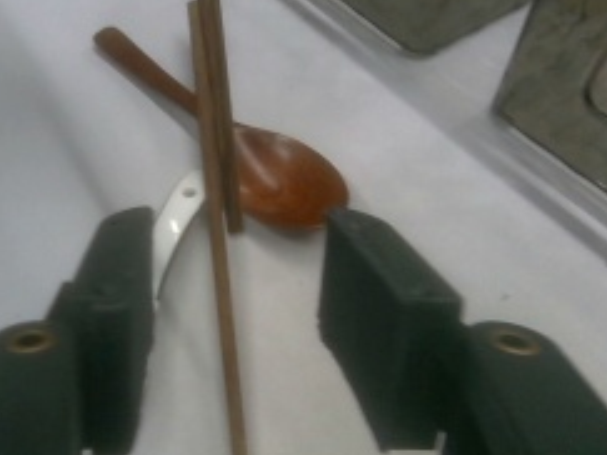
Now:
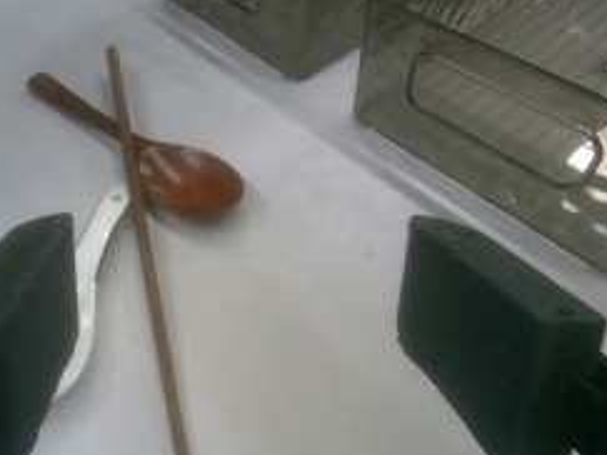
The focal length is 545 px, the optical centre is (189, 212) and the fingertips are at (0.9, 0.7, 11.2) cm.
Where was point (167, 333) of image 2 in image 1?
[238, 370]
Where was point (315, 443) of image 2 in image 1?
out of view
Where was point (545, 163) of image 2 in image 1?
out of view
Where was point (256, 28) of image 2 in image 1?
out of view
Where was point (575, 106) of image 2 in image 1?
out of view
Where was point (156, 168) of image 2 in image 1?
[239, 158]
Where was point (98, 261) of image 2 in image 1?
[164, 270]
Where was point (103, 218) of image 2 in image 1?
[172, 217]
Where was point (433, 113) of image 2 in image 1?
out of view
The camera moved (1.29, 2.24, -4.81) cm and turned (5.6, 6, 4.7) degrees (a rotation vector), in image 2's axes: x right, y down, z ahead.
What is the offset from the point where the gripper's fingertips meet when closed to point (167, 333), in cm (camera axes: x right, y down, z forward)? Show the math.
In image 1: (238, 370)
Lens distortion: small
Corrected for the turn = (238, 370) rotated by (-5.6, -6, -4.7) degrees = (197, 426)
Disparity in y = 426 - 333 = 93 px
Pixels from centre = 426 - 212 = 214 px
Depth = (focal length * move down - pixels from centre * move ahead) / disparity = (545 * 2.24 - 214 * (-4.81)) / 93 = (1220.8 - (-1029.34)) / 93 = 2250.14 / 93 = 24.2 cm
Right of the camera = (x - centre x) * depth / focal length = (167 - 189) * 24.2 / 545 = -1.0 cm
Down from the camera = (y - centre y) * depth / focal length = (333 - 212) * 24.2 / 545 = 5.4 cm
From the fingertips = (right, down, depth) - fingertips = (-1.0, 5.4, 24.2) - (0.9, 0.7, 11.2) = (-1.9, 4.7, 13.0) cm
Between the fingers? no
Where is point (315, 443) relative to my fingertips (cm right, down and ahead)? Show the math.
In image 1: out of view, so can't triangulate
Depth ≈ 20.2 cm
Right of the camera = (x - centre x) * depth / focal length = (315 - 189) * 20.2 / 545 = 4.7 cm
Down from the camera = (y - centre y) * depth / focal length = (443 - 212) * 20.2 / 545 = 8.6 cm
From the fingertips = (right, down, depth) - fingertips = (4.7, 8.6, 20.2) - (0.9, 0.7, 11.2) = (3.8, 7.9, 9.0) cm
Between the fingers? no
